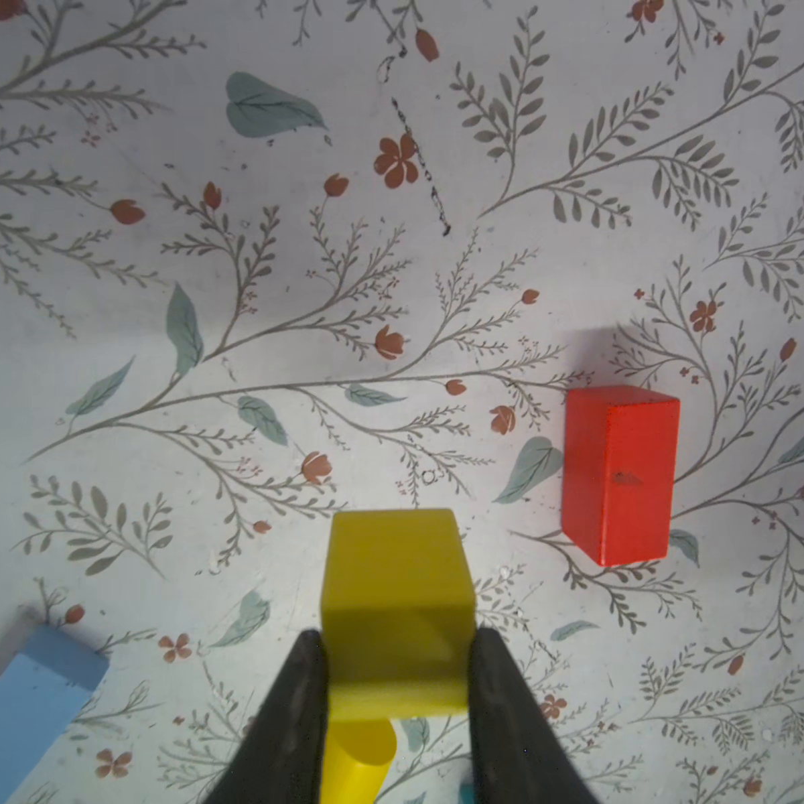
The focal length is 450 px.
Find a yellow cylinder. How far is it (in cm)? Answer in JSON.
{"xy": [357, 744], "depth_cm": 17.6}
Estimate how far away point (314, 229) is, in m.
0.161
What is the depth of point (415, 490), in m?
0.185
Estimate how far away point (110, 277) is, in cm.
15.3
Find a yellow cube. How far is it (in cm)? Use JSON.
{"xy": [397, 601], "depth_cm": 8.6}
